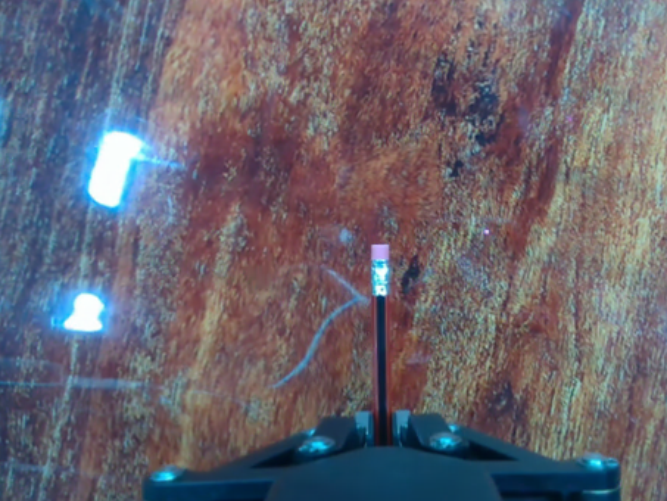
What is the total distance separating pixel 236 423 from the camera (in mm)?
325

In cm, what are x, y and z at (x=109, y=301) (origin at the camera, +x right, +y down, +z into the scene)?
(-10.8, 2.4, 33.5)

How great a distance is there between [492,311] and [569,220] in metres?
0.055

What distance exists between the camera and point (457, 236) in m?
0.308

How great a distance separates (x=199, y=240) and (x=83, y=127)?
8.0 centimetres

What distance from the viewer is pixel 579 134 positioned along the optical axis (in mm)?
298

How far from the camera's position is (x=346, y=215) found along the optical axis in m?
0.316

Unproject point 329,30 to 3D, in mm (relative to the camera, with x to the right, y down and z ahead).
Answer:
(-2, -105, 316)

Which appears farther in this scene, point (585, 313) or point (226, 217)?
point (226, 217)

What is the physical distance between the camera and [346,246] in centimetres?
31.7

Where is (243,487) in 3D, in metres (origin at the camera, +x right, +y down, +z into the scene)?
(-0.014, 0.037, 0.108)

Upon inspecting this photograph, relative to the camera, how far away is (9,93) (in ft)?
1.121

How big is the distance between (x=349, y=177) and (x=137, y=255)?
11.0 cm

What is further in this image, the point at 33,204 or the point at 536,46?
the point at 33,204

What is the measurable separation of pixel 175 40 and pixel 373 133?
4.16 inches

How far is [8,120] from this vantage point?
13.47 inches

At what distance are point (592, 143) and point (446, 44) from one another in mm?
82

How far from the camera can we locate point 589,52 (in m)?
0.297

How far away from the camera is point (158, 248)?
331mm

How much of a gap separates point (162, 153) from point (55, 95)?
6.1 cm

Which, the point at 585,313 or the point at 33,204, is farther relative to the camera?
the point at 33,204
